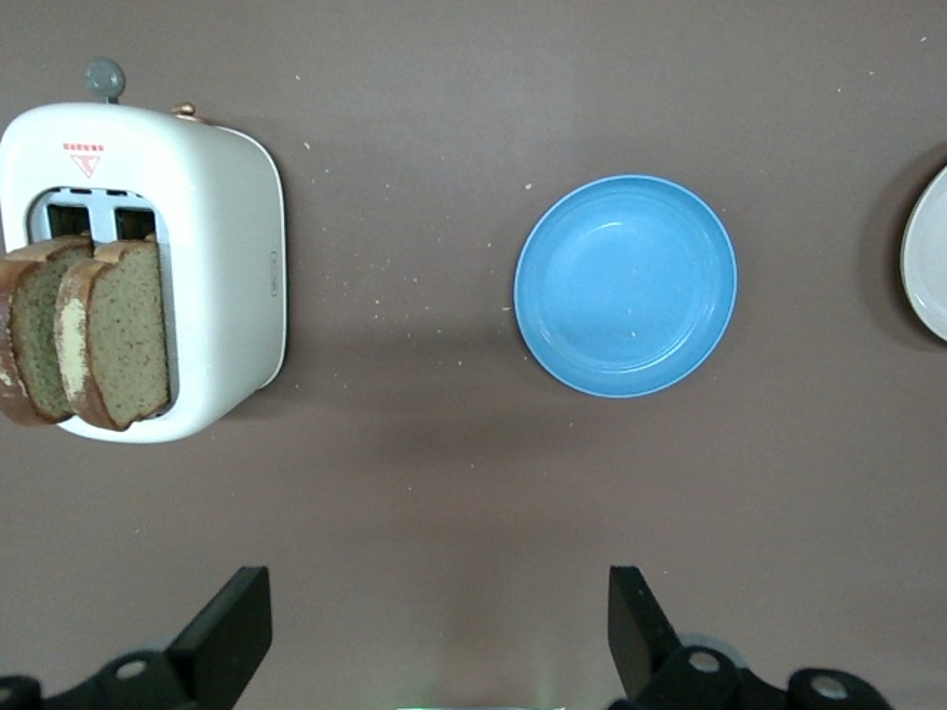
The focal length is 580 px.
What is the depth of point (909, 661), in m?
0.640
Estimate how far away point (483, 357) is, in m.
0.544
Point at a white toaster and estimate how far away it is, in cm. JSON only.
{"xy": [116, 170], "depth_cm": 34.5}
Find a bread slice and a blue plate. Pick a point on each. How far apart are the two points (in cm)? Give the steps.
Bread slice: pixel (31, 269), depth ≈ 31.3 cm
Blue plate: pixel (626, 272), depth ≈ 52.1 cm
Difference across the image ≈ 38.2 cm
Depth difference = 52.1 - 31.3 = 20.8 cm
Distance = √(difference across the image² + depth difference²) = √(38.2² + 20.8²) = 43.5 cm
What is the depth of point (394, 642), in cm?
62.9
